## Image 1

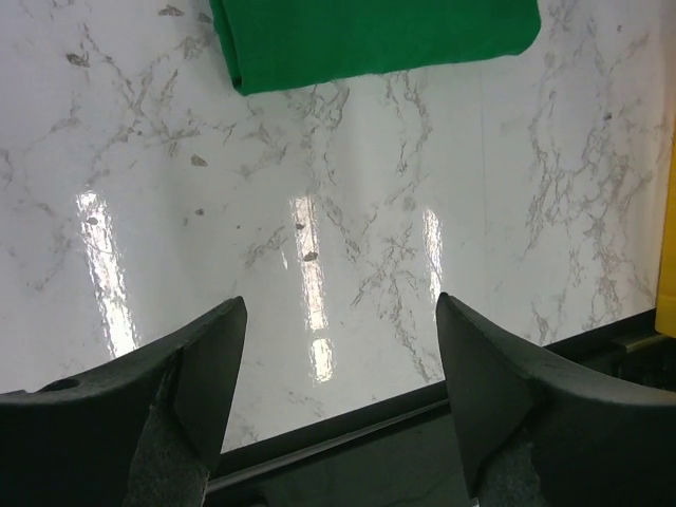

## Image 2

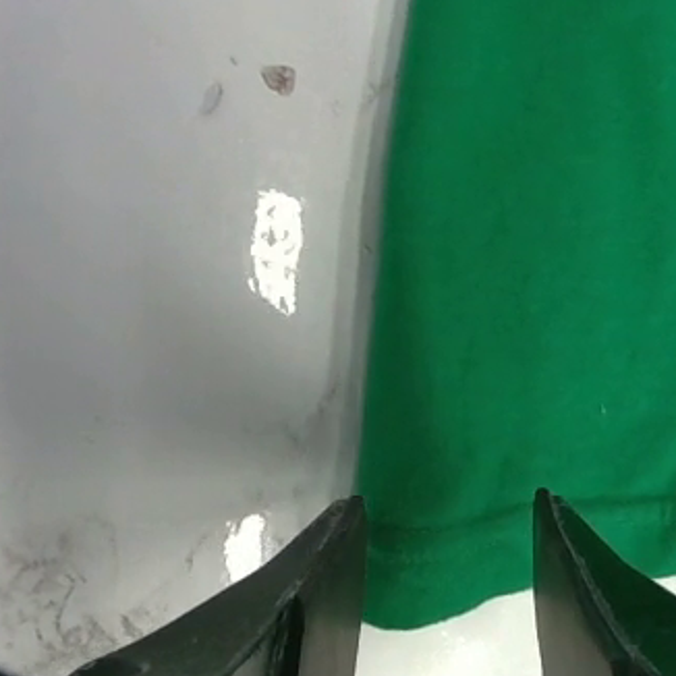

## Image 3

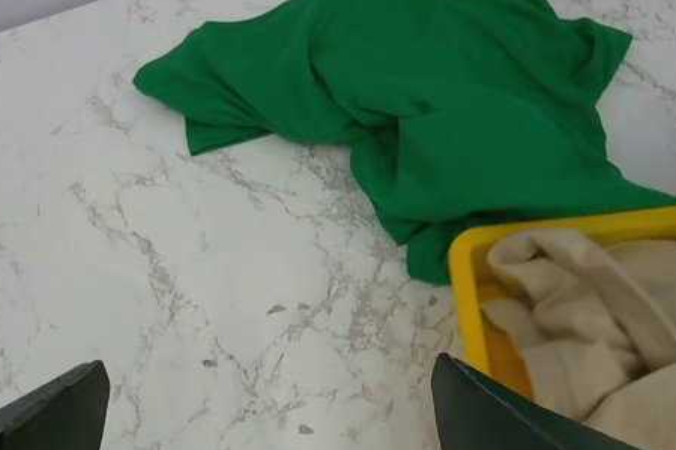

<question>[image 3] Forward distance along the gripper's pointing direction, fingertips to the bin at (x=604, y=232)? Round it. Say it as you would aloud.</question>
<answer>Seventeen centimetres</answer>
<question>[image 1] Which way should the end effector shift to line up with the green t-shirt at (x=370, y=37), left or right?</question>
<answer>Right</answer>
